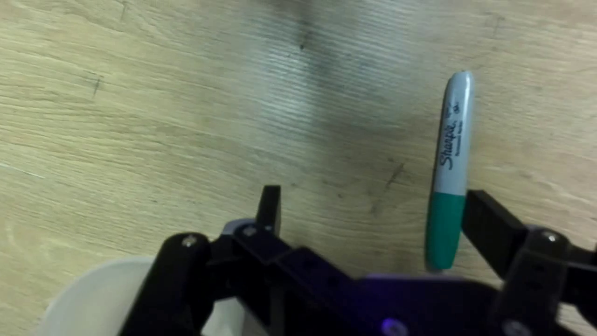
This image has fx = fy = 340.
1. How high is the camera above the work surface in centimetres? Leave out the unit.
25.2
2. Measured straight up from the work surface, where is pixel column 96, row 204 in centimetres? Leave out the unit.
0.0
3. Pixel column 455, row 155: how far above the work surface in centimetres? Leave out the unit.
1.7
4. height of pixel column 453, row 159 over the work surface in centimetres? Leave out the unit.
1.7
